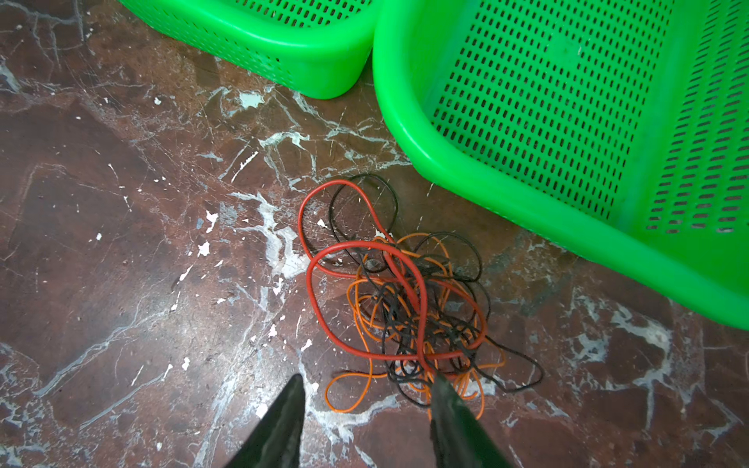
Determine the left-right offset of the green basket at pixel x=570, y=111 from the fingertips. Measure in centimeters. Right by 17.9 cm
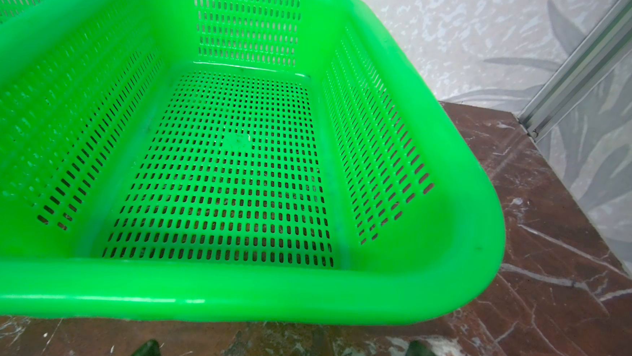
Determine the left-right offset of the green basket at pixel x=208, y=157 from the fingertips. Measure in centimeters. Left by 6.6 cm
